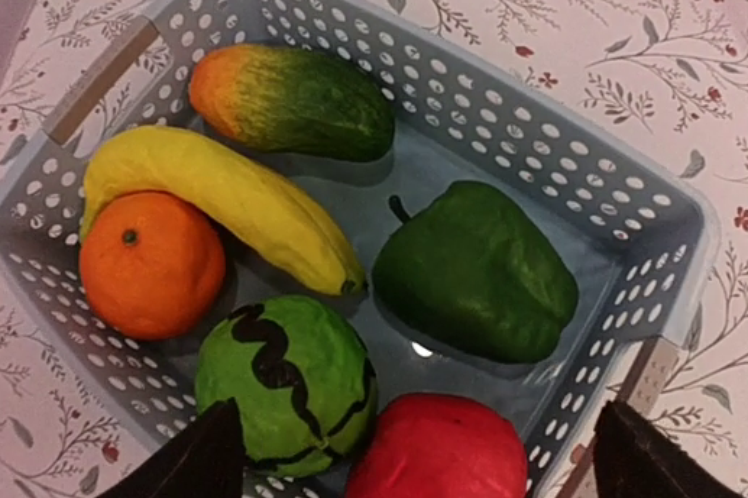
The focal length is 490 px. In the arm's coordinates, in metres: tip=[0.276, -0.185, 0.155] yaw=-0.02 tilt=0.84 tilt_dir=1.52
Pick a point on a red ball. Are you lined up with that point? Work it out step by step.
Red ball: at (437, 471)
Where the gripper would land if lowered vertically: (413, 405)
Offset right in the picture ~ 0.008 m
Offset up in the picture ~ -0.024 m
Picture right, in the arm's axes = (cos(yaw), sin(yaw)) = (cos(-0.02), sin(-0.02)) = (1.000, -0.020)
Picture up, in the arm's axes = (-sin(yaw), cos(yaw)) = (0.020, 1.000)
Move = offset right * picture right + offset up * picture up = 0.008 * (1.000, -0.020) + (-0.024) * (0.020, 1.000) = (0.008, -0.024) m
Goal = tip + move = (0.276, -0.185) + (0.008, -0.024) = (0.284, -0.209) m
Distance to move = sqrt(0.008**2 + (-0.024)**2) = 0.025 m
Lined up (within 0.02 m)? 0.025 >= 0.02, so no
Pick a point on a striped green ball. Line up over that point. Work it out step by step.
Striped green ball: at (285, 381)
Where the gripper would land if lowered vertically: (413, 405)
Offset right in the picture ~ -0.047 m
Offset up in the picture ~ 0.008 m
Picture right, in the arm's axes = (cos(yaw), sin(yaw)) = (cos(-0.02), sin(-0.02)) = (1.000, -0.020)
Picture up, in the arm's axes = (-sin(yaw), cos(yaw)) = (0.020, 1.000)
Move = offset right * picture right + offset up * picture up = -0.047 * (1.000, -0.020) + 0.008 * (0.020, 1.000) = (-0.047, 0.009) m
Goal = tip + move = (0.276, -0.185) + (-0.047, 0.009) = (0.229, -0.176) m
Distance to move = sqrt((-0.047)**2 + 0.009**2) = 0.048 m
Lined up before moving (within 0.02 m)? 0.048 >= 0.02, so no
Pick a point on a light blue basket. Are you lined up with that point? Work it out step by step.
Light blue basket: at (538, 131)
Where the gripper would land if lowered vertically: (413, 405)
Offset right in the picture ~ 0.057 m
Offset up in the picture ~ 0.117 m
Picture right, in the arm's axes = (cos(yaw), sin(yaw)) = (cos(-0.02), sin(-0.02)) = (1.000, -0.020)
Picture up, in the arm's axes = (-sin(yaw), cos(yaw)) = (0.020, 1.000)
Move = offset right * picture right + offset up * picture up = 0.057 * (1.000, -0.020) + 0.117 * (0.020, 1.000) = (0.059, 0.116) m
Goal = tip + move = (0.276, -0.185) + (0.059, 0.116) = (0.335, -0.069) m
Distance to move = sqrt(0.059**2 + 0.116**2) = 0.130 m
Lined up (within 0.02 m)? 0.130 >= 0.02, so no
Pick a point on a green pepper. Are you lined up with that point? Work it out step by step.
Green pepper: at (473, 269)
Where the gripper would land if lowered vertically: (413, 405)
Offset right in the picture ~ 0.024 m
Offset up in the picture ~ 0.053 m
Picture right, in the arm's axes = (cos(yaw), sin(yaw)) = (cos(-0.02), sin(-0.02)) = (1.000, -0.020)
Picture up, in the arm's axes = (-sin(yaw), cos(yaw)) = (0.020, 1.000)
Move = offset right * picture right + offset up * picture up = 0.024 * (1.000, -0.020) + 0.053 * (0.020, 1.000) = (0.025, 0.053) m
Goal = tip + move = (0.276, -0.185) + (0.025, 0.053) = (0.301, -0.132) m
Distance to move = sqrt(0.025**2 + 0.053**2) = 0.059 m
Lined up (within 0.02 m)? 0.059 >= 0.02, so no
